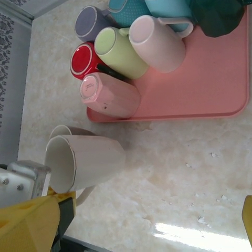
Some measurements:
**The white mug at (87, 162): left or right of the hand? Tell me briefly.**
Left!

